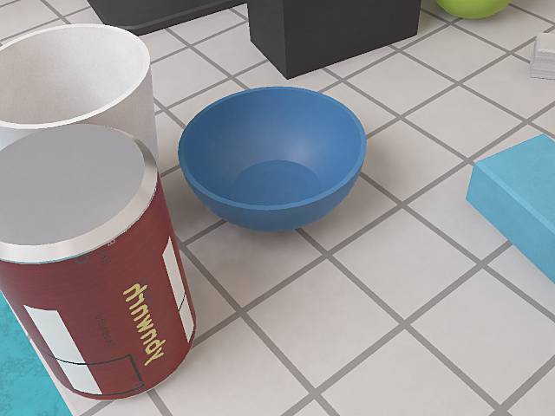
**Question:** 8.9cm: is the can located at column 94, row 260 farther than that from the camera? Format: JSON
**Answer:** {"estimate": true}

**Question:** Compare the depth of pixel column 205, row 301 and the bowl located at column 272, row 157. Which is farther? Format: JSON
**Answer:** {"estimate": "bowl located at column 272, row 157"}

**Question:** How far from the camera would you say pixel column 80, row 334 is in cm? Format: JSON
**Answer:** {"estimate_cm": 24}

